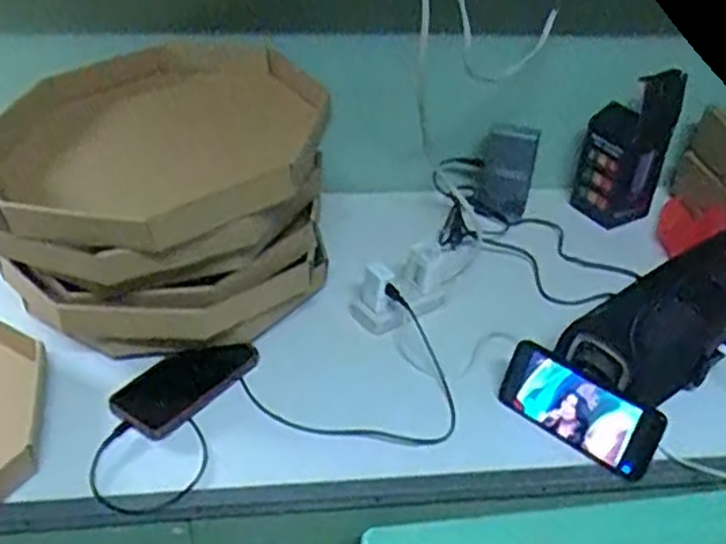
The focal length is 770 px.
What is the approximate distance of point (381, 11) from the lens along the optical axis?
141.3cm

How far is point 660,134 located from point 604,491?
518 millimetres

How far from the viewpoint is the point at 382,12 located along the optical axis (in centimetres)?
141.9

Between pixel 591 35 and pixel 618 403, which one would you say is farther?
pixel 591 35

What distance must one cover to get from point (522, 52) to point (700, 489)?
0.582 m

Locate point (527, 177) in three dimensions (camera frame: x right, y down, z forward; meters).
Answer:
(0.240, -0.137, 1.131)

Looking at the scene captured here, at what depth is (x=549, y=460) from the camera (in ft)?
2.552

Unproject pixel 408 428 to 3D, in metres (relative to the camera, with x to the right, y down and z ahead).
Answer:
(0.047, 0.163, 0.804)

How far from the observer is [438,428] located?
80.4 centimetres

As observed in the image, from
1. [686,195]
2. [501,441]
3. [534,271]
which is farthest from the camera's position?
[686,195]

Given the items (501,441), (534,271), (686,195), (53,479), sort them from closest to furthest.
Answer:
(53,479), (501,441), (534,271), (686,195)

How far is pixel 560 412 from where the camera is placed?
2.614 feet

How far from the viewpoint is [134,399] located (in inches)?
33.13

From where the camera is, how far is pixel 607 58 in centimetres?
107.6

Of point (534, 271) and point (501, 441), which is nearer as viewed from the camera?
point (501, 441)

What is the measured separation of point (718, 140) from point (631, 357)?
1.630 feet

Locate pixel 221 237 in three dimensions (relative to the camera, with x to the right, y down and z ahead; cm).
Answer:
(-14.0, -3.4, 76.7)

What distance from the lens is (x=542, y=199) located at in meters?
1.165

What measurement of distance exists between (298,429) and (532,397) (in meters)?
0.246

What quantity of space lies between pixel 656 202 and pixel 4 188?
2.957 feet

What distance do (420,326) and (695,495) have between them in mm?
337

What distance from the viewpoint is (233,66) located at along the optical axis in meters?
1.226

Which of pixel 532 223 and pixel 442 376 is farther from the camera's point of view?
pixel 532 223
